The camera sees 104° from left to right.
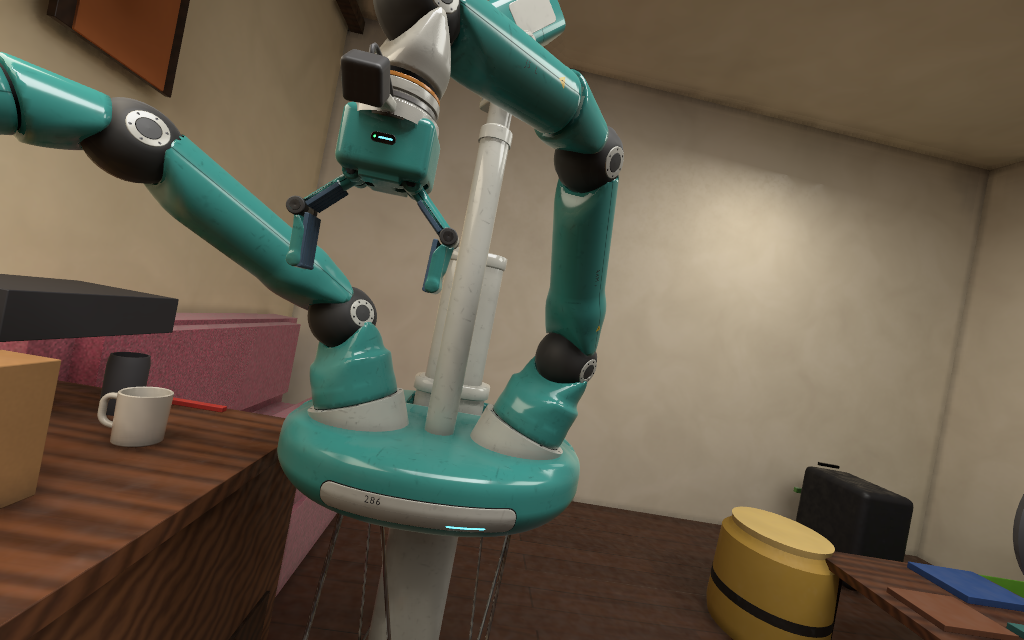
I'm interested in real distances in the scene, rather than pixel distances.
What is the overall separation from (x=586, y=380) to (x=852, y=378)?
317.3cm

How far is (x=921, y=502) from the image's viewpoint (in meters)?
2.920

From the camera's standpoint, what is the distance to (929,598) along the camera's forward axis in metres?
1.400

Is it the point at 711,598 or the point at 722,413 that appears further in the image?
the point at 722,413

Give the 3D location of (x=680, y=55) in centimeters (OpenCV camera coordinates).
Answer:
(99.8, -156.6, 239.0)

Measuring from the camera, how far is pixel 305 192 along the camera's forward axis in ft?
8.019

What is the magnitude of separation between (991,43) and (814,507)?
2587mm

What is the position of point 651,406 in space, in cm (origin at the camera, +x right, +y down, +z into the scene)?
(95.4, 59.2, 276.0)

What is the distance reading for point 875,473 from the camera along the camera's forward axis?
2890 mm

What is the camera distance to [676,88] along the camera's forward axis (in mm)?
2694

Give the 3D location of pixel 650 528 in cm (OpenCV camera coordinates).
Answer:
(87.2, 131.2, 254.0)

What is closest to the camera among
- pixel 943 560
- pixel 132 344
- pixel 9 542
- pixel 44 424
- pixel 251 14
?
pixel 9 542

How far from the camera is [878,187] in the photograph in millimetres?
2868

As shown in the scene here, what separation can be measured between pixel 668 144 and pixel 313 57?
2.243 meters

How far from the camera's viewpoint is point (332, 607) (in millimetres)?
1429

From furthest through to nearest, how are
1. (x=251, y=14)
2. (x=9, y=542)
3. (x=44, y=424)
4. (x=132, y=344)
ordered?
1. (x=251, y=14)
2. (x=132, y=344)
3. (x=44, y=424)
4. (x=9, y=542)

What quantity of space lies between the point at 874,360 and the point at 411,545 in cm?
345.4

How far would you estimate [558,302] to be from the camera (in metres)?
0.639

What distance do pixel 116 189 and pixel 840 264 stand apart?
3894 millimetres

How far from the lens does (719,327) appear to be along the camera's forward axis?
2790mm

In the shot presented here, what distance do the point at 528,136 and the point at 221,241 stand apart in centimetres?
246.4

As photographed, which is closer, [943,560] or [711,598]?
[711,598]

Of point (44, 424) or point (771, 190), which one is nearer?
point (44, 424)
